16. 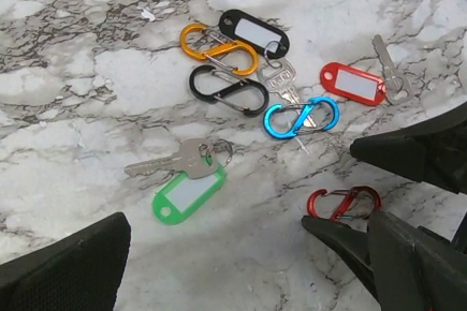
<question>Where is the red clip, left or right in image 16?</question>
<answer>right</answer>
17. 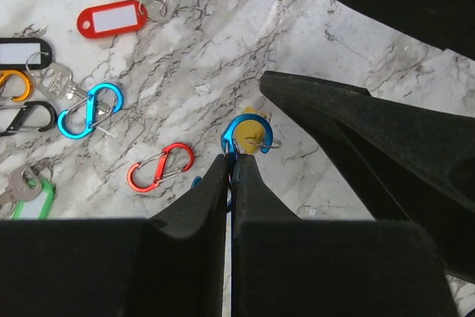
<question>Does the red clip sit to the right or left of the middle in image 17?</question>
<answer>left</answer>
